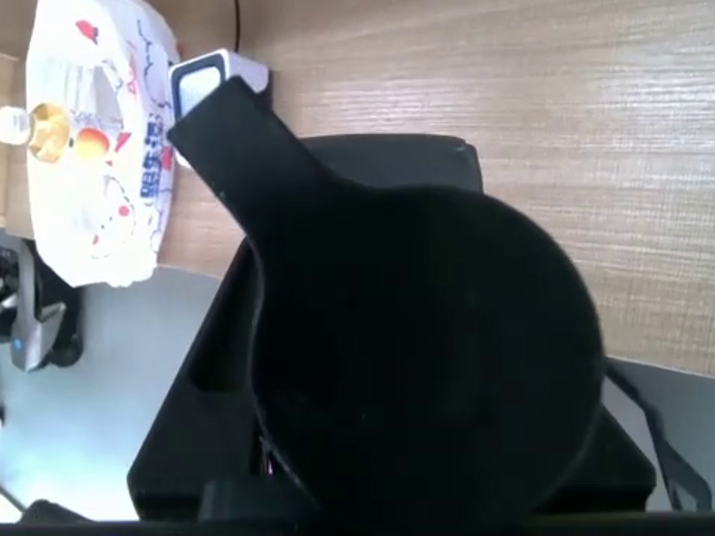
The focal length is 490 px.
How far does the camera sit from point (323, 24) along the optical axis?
1.598 ft

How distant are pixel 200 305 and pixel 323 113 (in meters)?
1.27

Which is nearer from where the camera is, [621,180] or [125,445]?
[621,180]

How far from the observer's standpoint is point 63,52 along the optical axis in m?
0.59

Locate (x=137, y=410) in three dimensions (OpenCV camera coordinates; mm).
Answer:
(-819, 530, 1732)

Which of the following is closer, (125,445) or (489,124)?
(489,124)

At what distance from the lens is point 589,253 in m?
0.35

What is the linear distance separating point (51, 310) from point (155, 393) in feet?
1.78

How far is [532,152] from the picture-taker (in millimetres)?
372

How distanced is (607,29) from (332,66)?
235 mm

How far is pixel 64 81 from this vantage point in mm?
605

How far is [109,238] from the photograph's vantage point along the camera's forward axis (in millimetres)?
536

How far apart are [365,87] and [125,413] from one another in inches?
68.69

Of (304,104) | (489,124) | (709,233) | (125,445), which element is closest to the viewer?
(709,233)

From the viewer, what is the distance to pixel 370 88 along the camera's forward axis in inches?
17.83

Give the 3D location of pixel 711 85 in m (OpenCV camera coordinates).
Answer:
(0.215, -0.112, 0.317)

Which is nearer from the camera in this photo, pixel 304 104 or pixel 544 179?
pixel 544 179

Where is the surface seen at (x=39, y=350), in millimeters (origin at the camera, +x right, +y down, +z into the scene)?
(-1233, 321, 1761)

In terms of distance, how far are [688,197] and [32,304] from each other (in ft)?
6.58

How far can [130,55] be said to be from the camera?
20.64 inches

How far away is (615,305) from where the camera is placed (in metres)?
0.34

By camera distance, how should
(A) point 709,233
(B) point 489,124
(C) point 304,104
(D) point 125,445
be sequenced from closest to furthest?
(A) point 709,233 → (B) point 489,124 → (C) point 304,104 → (D) point 125,445

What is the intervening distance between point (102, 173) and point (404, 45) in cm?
38.0
